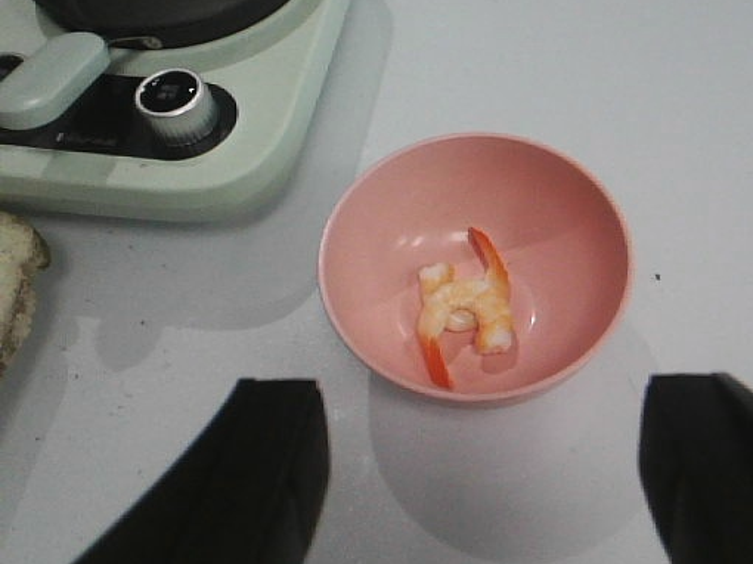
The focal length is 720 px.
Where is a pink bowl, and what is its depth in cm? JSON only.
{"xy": [402, 220], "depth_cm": 35.6}
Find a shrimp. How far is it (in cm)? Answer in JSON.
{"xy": [458, 303], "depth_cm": 34.3}
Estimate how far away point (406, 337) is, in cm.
34.1
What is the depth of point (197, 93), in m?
0.34
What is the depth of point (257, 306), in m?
0.37
